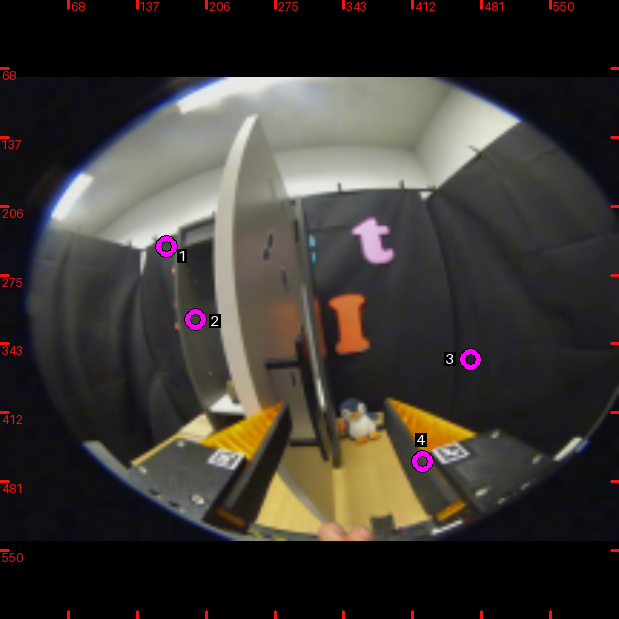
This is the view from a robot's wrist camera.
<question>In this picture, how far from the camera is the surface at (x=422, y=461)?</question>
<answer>Around 6.1 cm.</answer>
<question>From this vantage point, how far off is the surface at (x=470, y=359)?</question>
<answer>About 71.8 cm.</answer>
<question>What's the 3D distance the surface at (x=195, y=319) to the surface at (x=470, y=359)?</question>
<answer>Best guess: 109.1 cm.</answer>
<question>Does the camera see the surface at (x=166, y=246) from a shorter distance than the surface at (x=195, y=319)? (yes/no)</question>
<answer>No</answer>
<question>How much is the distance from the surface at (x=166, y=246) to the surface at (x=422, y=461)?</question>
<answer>Approximately 159.9 cm.</answer>
